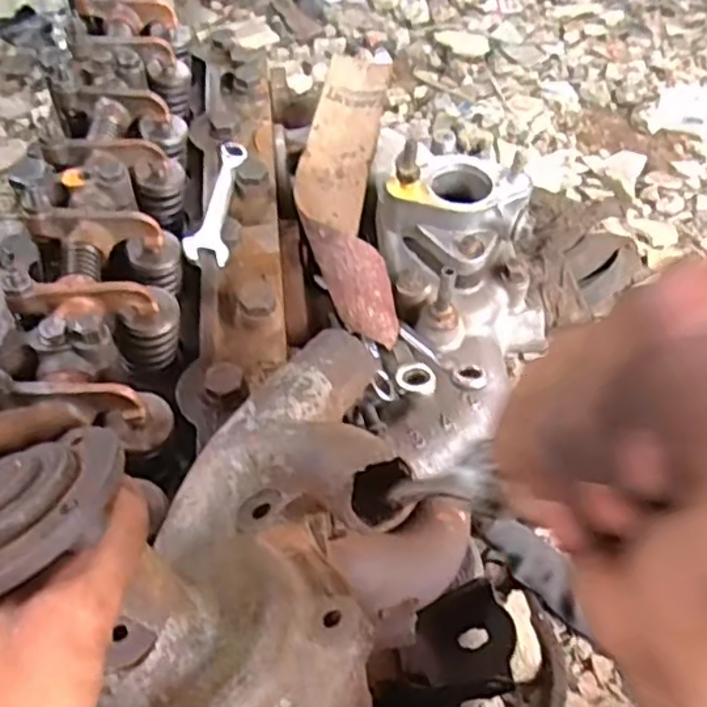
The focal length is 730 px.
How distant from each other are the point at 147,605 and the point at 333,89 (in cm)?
42.8

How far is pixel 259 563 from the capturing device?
10.34 inches

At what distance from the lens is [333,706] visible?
218mm

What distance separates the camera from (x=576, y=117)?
4.977 feet

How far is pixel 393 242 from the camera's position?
453 millimetres

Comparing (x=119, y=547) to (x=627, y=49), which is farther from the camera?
(x=627, y=49)

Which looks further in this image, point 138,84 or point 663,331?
point 138,84

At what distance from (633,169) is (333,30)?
0.72m

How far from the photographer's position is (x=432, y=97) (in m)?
1.53

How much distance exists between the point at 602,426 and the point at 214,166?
15.38 inches

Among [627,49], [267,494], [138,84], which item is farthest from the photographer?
[627,49]

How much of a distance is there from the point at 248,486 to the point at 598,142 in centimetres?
137.2

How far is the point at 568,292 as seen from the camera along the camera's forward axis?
1.16m

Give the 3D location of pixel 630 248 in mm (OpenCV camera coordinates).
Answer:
(467, -178, 1227)

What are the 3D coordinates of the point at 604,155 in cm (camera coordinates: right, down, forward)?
(48.9, -38.7, 141.9)

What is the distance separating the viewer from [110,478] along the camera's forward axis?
0.683 feet

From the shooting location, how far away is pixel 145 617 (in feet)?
0.73

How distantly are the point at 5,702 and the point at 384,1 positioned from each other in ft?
5.93

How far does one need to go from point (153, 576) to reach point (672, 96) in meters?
1.58

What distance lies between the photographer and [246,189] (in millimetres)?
466

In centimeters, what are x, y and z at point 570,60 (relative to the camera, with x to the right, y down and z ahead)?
(49.2, -66.5, 165.2)

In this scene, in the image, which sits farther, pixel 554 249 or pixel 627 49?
pixel 627 49

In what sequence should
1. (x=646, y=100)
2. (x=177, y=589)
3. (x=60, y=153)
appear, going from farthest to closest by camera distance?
(x=646, y=100) → (x=60, y=153) → (x=177, y=589)
